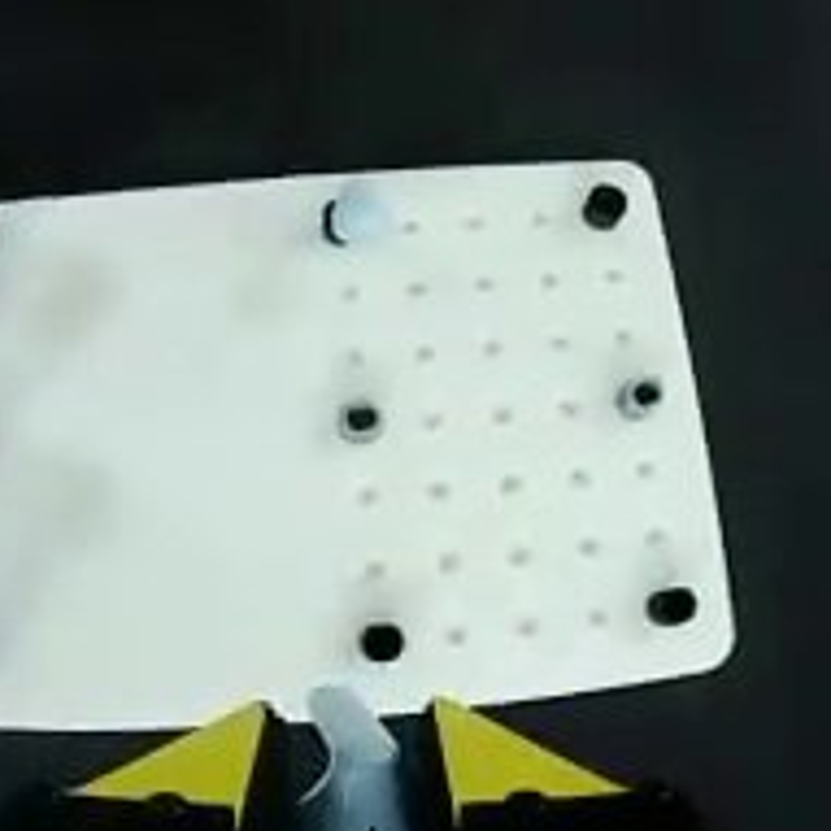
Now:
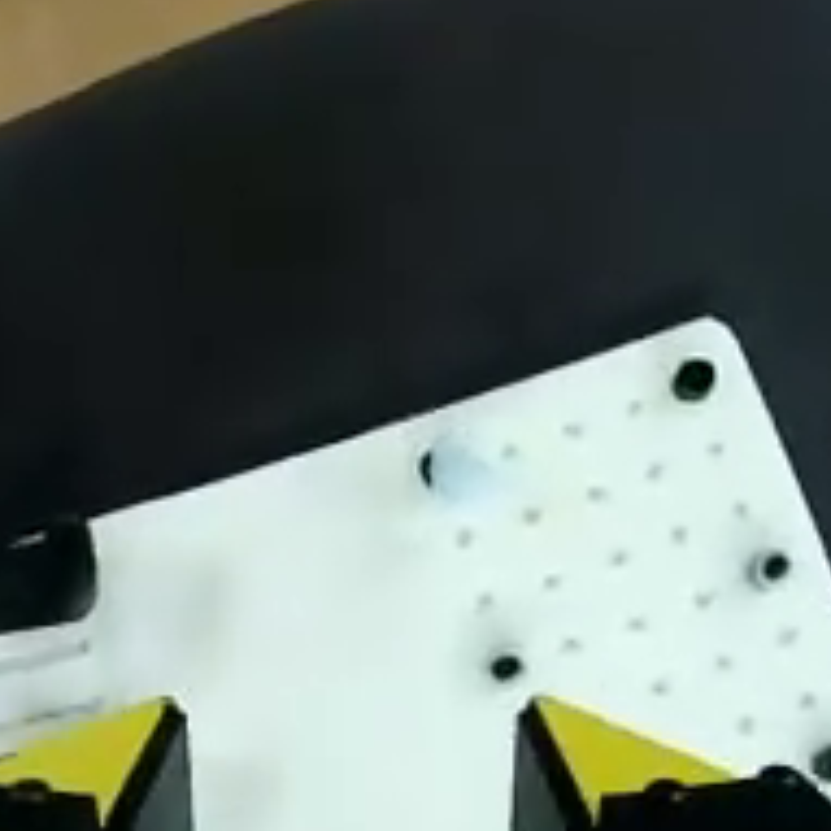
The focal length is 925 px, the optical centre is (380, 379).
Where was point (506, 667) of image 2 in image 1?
[363, 419]
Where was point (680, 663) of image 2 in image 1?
[536, 466]
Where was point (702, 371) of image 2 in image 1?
[614, 200]
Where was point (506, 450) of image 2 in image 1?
[407, 225]
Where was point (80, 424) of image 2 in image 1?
[10, 119]
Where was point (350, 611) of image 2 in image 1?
[221, 334]
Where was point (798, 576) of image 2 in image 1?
[667, 412]
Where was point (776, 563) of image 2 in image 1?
[647, 391]
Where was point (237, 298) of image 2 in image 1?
[192, 39]
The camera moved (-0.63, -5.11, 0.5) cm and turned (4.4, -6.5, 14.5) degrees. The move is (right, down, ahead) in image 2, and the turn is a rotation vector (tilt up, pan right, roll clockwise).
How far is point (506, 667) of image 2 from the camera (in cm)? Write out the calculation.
Same point in image 1: (363, 419)
Lens distortion: too large to triangulate
Estimated depth ≈ 24.1 cm
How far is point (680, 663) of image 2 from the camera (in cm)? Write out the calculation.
Same point in image 1: (536, 466)
Lens distortion: too large to triangulate
Estimated depth ≈ 23.9 cm
